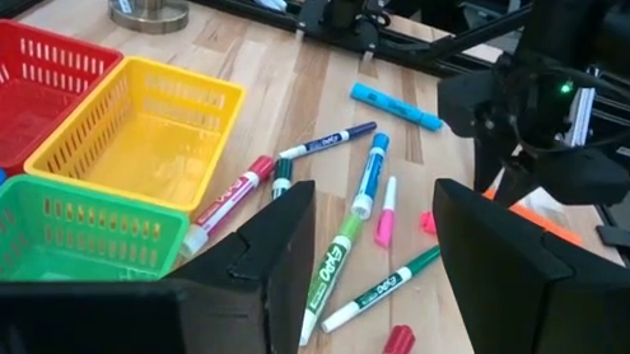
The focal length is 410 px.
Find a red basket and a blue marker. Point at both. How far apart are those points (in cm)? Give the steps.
Red basket: pixel (14, 74), depth ≈ 38.4 cm
Blue marker: pixel (362, 93), depth ≈ 52.9 cm
Difference in the image plane ≈ 33.4 cm
Depth difference = 52.9 − 38.4 = 14.5 cm
Straight-line distance = √(difference in the image plane² + depth difference²) = √(33.4² + 14.5²) = 36.4 cm
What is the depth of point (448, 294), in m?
0.354
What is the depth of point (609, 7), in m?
0.262
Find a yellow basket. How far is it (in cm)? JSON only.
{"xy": [136, 145], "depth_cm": 37.6}
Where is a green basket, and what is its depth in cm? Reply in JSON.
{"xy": [51, 231], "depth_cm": 27.7}
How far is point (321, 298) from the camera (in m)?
0.303
